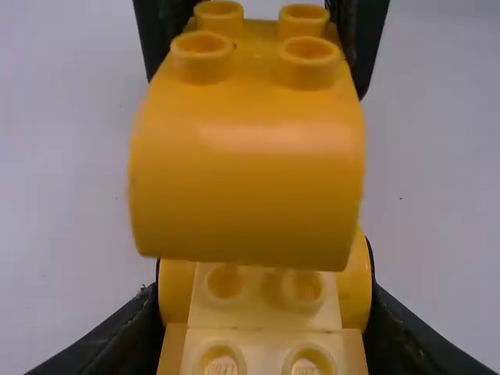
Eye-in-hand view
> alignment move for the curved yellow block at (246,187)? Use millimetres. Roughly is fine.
Left: 2 mm, up: 53 mm
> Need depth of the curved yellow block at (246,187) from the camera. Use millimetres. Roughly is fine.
46 mm
